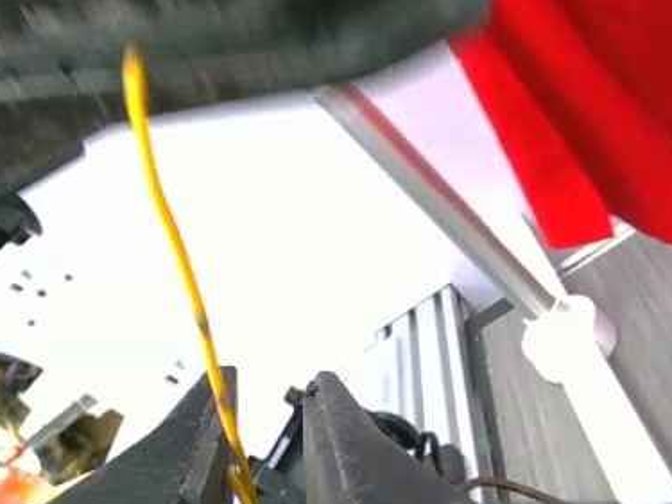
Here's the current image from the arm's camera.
Query: what is distance of pixel <551, 363> to the camera
Give it in millimetres. Just the number.
Result: 522
Query: what is distance of pixel <504, 456> to the camera
Give it in millimetres. Just the number.
Result: 522
Query: what is distance of pixel <633, 115> to the camera
Give it in millimetres. Just the number.
Result: 354
Query: what is distance of pixel <579, 133> to the camera
Give it in millimetres. Just the number.
Result: 358
Query: what is distance of pixel <568, 34> to the camera
Give it in millimetres. Just the number.
Result: 345
Query: what is distance of pixel <144, 477> to the camera
Give it in millimetres. Just the number.
Result: 88
Query: Give me the depth of pixel <226, 447>. Give it in millimetres. Just the number.
Result: 124
Query: Quick check: how far is pixel <568, 34> from pixel <504, 456> (millimetres)? Just the number.
Result: 290
